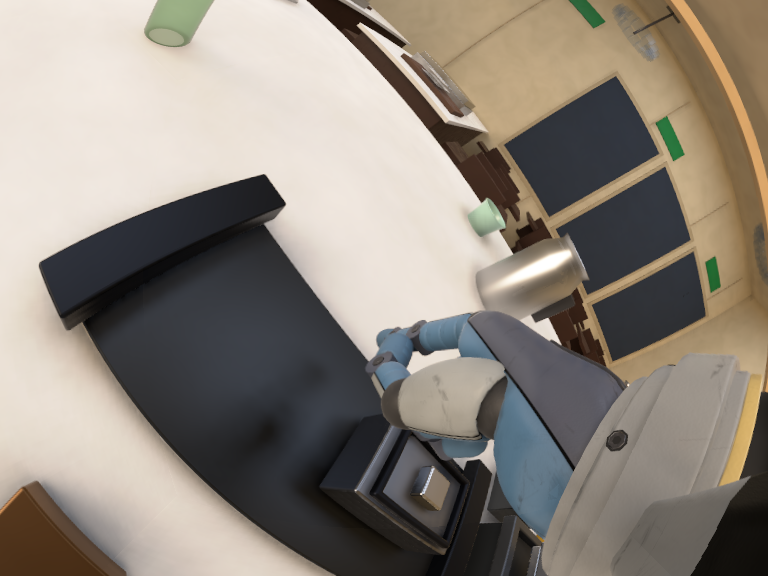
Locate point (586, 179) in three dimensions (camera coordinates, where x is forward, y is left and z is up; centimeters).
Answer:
(336.2, -275.6, 147.7)

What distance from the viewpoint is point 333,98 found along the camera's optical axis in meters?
0.416

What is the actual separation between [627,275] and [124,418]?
5201 millimetres

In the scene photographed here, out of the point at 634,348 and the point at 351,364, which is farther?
the point at 634,348

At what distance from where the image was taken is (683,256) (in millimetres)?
3045

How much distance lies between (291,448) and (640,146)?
4.809 metres

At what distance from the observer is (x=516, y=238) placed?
420.9cm

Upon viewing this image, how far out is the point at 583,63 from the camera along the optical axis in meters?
2.648

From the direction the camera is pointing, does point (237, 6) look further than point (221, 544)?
Yes

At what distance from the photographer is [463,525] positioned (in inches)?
7.46

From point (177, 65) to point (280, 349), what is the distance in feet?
1.007

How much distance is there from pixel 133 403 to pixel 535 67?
464.4cm

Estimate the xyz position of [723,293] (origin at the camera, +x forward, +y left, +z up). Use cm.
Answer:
(282.8, -565.9, -9.2)

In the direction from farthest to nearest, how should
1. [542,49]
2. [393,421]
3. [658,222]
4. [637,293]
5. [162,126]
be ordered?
[637,293]
[658,222]
[542,49]
[162,126]
[393,421]

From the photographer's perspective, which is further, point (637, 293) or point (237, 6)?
point (637, 293)

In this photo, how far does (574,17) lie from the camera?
234.6 cm

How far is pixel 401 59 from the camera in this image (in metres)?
1.576

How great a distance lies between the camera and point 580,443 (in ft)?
0.149

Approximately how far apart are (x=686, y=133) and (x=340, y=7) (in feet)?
14.983

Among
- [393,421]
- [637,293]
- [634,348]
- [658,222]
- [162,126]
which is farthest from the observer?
[634,348]

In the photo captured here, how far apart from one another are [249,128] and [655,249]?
5.123 metres

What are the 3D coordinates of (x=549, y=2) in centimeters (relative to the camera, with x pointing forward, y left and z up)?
(237.4, -220.8, 380.9)

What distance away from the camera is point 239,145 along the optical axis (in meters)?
0.234
